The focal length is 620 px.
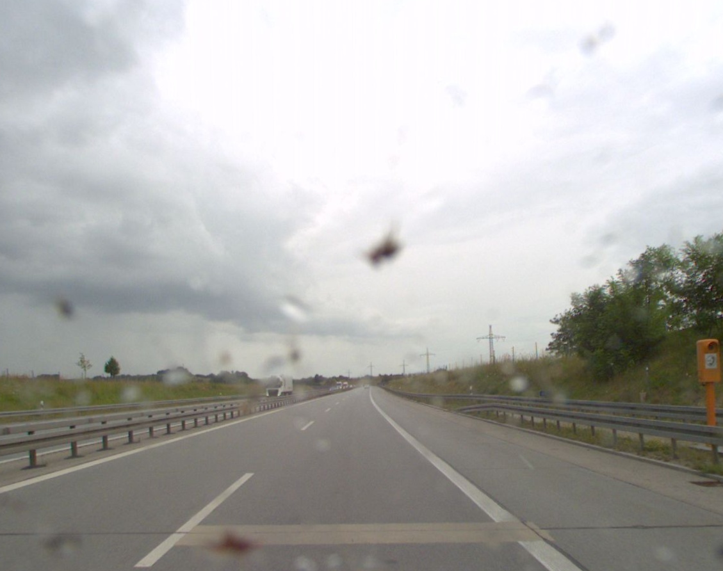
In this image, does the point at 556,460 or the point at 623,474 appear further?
the point at 556,460

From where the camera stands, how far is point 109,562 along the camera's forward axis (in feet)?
16.8

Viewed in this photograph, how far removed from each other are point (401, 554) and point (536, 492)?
12.7ft

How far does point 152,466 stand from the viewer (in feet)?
38.5

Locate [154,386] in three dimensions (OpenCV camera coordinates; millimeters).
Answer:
(-25172, 12195, 73462)

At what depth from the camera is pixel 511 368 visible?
4260 centimetres

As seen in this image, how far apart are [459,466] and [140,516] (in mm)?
6340

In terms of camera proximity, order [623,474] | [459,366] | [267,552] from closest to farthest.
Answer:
[267,552]
[623,474]
[459,366]

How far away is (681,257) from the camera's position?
78.4 feet

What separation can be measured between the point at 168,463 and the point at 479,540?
840cm

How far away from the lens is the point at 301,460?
12725 mm

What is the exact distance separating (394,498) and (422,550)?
291cm

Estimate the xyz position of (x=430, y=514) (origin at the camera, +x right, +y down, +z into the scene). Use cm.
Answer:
(80, 268, 705)

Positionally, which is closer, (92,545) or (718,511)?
(92,545)

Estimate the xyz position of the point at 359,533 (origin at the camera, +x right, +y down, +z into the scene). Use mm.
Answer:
(-23, 2552, 6155)

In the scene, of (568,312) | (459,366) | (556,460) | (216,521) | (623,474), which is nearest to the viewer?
(216,521)

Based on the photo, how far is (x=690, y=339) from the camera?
83.1 feet

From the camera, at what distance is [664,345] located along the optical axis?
2590cm

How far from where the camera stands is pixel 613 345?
89.3 ft

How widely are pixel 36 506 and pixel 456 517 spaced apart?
5541 mm

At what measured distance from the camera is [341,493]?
8.62 meters

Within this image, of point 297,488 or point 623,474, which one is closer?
point 297,488

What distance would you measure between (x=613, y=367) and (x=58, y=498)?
75.1 ft
